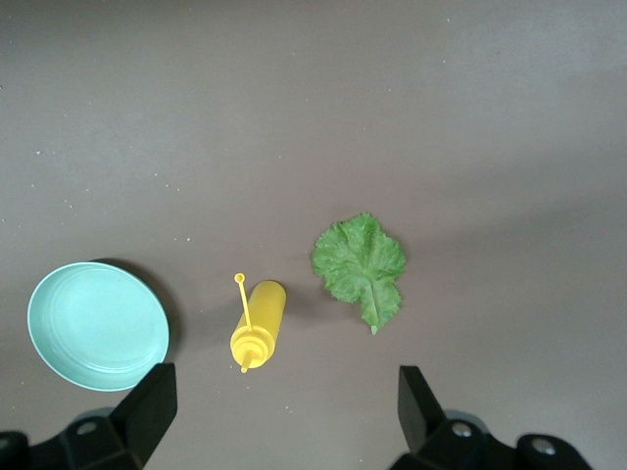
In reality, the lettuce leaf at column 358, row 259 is 14.4 cm wide.
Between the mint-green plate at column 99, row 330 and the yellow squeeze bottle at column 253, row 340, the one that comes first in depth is the yellow squeeze bottle.
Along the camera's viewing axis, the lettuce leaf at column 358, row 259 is 51.1 cm out.
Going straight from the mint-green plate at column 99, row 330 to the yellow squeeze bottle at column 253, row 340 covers 30.0 cm.
